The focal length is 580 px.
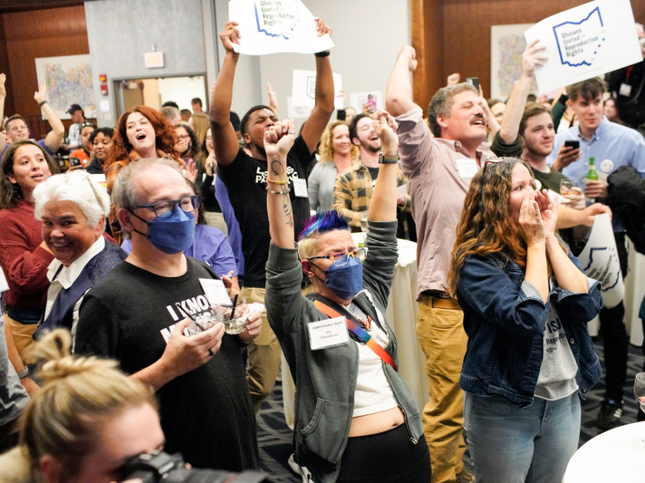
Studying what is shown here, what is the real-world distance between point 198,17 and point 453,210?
7996 mm

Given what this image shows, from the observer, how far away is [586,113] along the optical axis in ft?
12.0

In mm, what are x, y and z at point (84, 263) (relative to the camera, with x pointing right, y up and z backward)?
(-728, -69, -1762)

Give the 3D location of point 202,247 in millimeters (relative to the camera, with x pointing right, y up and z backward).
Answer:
(-529, -25, -2546)

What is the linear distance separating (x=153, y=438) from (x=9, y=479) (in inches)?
8.9

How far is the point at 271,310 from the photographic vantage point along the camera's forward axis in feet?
5.42

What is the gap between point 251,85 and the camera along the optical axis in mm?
8881

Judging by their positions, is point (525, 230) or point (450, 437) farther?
point (450, 437)

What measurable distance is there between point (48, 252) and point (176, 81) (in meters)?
8.60

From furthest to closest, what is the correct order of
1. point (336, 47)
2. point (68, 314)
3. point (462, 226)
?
point (336, 47), point (462, 226), point (68, 314)

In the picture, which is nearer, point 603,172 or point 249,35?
point 249,35

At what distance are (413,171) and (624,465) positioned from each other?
1.39 m

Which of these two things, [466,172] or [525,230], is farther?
[466,172]

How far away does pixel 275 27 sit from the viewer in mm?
2473

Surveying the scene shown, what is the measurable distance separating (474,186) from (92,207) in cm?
126

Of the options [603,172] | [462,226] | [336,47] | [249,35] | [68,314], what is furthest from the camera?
[336,47]

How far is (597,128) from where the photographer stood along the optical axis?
3.70 metres

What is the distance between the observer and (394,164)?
2006 millimetres

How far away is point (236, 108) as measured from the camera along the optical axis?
29.3ft

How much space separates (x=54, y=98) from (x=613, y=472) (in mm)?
12375

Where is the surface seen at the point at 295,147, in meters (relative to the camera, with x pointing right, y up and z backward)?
(-0.14, 0.49, -3.02)

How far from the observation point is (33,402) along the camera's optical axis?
930mm

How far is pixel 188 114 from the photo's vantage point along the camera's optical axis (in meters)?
9.39
